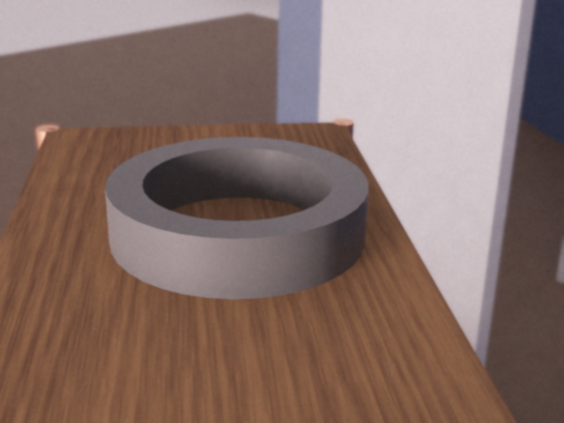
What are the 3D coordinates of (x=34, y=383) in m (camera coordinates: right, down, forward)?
(-0.074, 0.052, 0.253)

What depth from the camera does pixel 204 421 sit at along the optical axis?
0.238 m

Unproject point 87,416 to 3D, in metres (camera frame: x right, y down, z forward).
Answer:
(-0.055, 0.058, 0.240)

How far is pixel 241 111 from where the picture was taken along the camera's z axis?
13.710 ft

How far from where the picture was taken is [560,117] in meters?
3.804

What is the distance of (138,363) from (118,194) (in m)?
0.083

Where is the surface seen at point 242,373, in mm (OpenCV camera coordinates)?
(-12, 50, 260)

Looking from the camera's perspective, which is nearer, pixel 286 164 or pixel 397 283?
pixel 397 283

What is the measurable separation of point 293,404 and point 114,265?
10.7 centimetres

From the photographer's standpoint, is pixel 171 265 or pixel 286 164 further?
pixel 286 164

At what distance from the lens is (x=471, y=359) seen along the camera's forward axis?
268 mm

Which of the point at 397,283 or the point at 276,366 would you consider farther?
the point at 397,283

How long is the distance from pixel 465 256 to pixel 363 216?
1.102 metres

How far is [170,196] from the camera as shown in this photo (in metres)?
0.365

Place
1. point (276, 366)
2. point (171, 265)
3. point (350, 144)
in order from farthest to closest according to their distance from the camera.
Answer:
point (350, 144) > point (171, 265) > point (276, 366)

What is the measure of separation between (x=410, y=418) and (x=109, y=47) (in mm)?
5339

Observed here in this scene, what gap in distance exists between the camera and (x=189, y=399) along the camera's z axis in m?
0.247

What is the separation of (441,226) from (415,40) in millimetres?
310

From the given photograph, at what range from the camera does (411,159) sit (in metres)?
1.416

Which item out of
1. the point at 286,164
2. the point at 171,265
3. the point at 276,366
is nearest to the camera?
the point at 276,366

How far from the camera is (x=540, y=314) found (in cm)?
246.8

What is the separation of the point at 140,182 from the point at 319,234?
0.079 metres

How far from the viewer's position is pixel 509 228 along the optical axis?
117.93 inches
